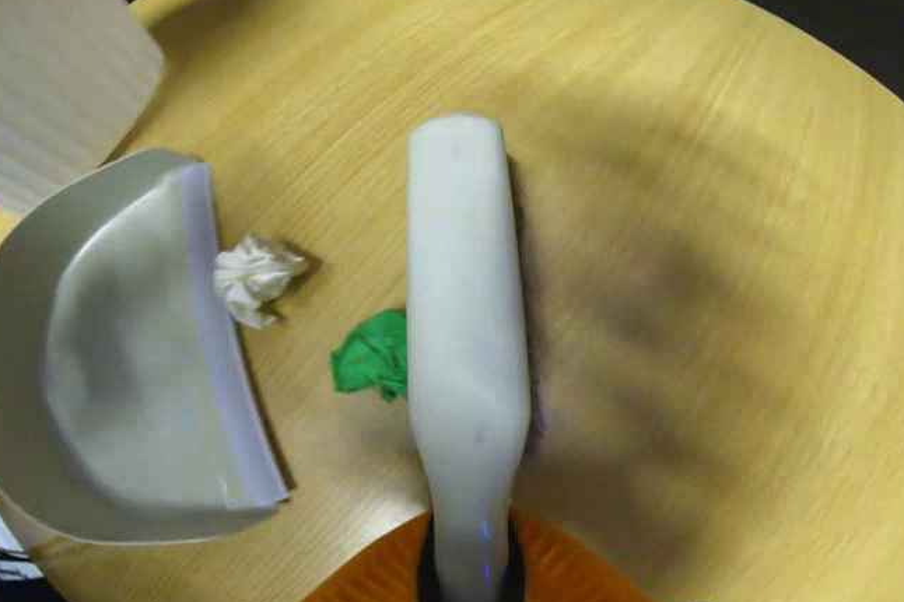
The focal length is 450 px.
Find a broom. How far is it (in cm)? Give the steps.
Position in the image: (466, 294)
Edge pixels: (418, 452), (523, 450)
Size in the image = √((523 − 418)² + (452 − 450)²) = 105 px
Real size ≈ 2.7 cm
Depth = focal length × real size ÷ size in the image = 450 × 2.7 ÷ 105 = 11.6 cm
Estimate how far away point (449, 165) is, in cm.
12.8
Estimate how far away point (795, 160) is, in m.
0.176
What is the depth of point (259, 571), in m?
0.167
